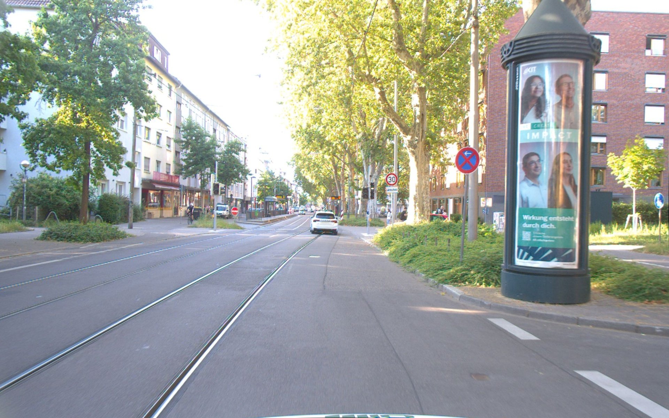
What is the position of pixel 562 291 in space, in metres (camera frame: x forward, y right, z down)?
(9.50, 3.76, 1.38)

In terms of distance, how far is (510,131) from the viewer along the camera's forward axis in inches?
394

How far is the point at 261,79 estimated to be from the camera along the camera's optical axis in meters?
17.2

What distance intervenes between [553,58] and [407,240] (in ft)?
36.4

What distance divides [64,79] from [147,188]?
31.5 meters

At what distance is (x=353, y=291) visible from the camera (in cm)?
1103

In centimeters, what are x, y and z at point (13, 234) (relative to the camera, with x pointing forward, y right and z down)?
(2687, -1561, 132)

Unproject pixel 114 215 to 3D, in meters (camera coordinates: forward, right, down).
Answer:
(40.69, -16.33, 0.65)

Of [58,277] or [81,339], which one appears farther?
[58,277]

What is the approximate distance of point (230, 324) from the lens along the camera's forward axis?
7601mm

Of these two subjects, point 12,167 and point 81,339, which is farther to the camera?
point 12,167

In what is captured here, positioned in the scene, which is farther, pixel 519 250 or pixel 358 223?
pixel 358 223

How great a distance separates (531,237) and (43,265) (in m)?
11.9

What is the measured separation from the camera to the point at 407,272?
15.0 meters

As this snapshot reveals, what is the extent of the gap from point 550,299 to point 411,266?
6415 mm

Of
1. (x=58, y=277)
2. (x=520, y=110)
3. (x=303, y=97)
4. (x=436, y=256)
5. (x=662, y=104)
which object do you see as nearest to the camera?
(x=520, y=110)

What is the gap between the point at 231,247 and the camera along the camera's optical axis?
2192 cm

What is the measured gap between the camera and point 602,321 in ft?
27.1

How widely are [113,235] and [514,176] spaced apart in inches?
829

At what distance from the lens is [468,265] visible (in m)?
12.2

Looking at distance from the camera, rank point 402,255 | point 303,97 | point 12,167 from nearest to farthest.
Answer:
point 402,255 < point 303,97 < point 12,167

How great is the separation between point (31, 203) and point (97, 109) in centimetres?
1282

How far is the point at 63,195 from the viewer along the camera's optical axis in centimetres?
3511
